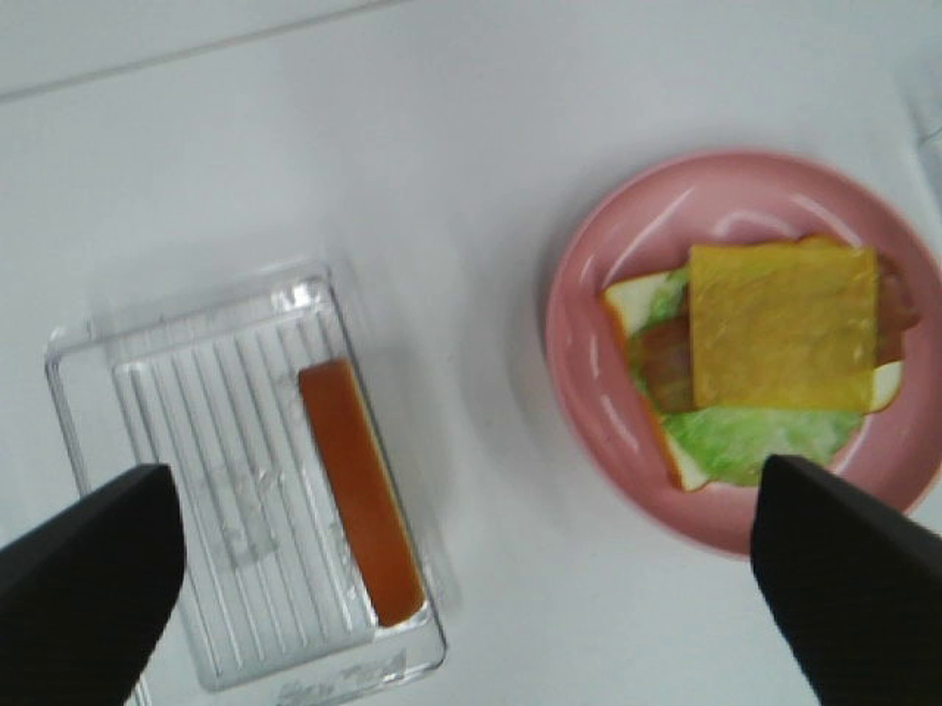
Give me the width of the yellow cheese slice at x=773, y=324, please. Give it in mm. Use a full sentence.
To grasp the yellow cheese slice at x=773, y=324, the gripper must open about 88 mm.
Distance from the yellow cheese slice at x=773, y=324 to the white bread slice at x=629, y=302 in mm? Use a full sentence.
The direct distance between the white bread slice at x=629, y=302 and the yellow cheese slice at x=773, y=324 works out to 68 mm.
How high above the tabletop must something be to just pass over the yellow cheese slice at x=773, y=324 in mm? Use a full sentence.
Measured up from the tabletop, the highest point of the yellow cheese slice at x=773, y=324 is at 41 mm.
